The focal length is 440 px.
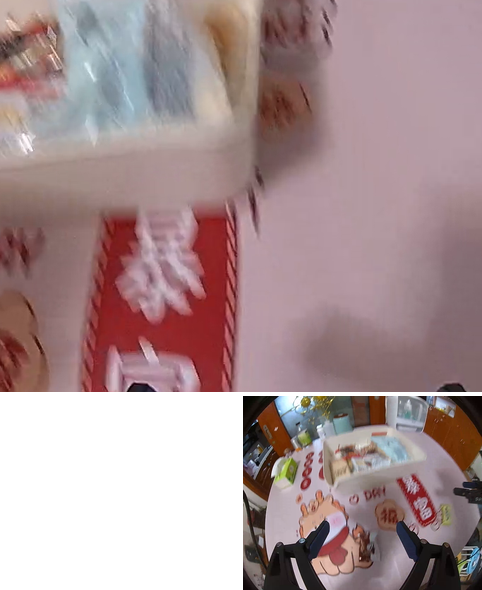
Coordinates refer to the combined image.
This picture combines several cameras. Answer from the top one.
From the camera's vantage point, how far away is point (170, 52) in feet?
0.809

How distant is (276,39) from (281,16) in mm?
36

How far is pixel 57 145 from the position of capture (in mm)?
211

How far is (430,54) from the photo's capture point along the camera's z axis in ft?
1.116

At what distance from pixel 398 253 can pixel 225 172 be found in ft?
0.377

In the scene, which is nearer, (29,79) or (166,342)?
(166,342)

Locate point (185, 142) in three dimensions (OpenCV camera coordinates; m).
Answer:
(-0.027, -0.026, 0.204)

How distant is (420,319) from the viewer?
22.5cm

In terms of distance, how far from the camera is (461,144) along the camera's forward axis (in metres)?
0.287

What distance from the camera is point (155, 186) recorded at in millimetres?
247

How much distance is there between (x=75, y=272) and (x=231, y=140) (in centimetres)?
14.4

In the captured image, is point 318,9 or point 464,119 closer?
point 464,119

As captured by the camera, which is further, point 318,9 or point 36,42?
point 318,9

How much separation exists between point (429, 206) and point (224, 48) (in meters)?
0.175

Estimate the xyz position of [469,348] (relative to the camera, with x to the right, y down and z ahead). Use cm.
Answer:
(13.2, 8.5, 21.2)

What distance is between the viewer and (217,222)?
0.899ft

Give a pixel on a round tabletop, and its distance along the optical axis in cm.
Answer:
(470, 182), 26.9 cm

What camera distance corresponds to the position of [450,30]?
0.358 m
